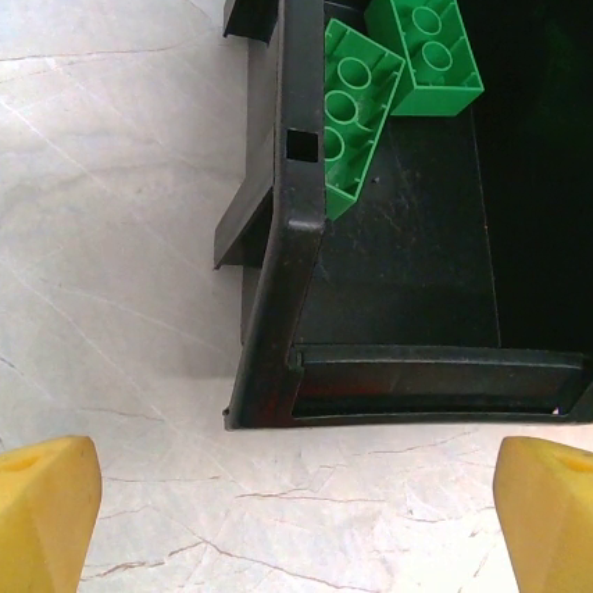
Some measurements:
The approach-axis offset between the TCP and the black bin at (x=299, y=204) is 3 centimetres.
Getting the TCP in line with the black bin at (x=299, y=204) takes 0 centimetres to the right and 3 centimetres up.
